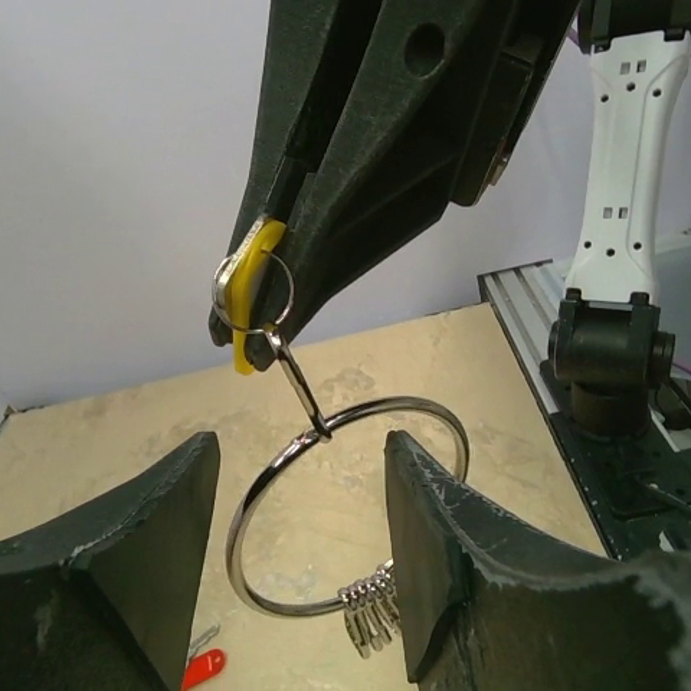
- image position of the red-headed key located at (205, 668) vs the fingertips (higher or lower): Lower
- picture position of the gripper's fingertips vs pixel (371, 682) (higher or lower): Higher
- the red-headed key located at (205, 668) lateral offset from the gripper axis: Left by 9 cm
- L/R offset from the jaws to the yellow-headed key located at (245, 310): Left by 1 cm
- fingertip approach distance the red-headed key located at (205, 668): 3 cm
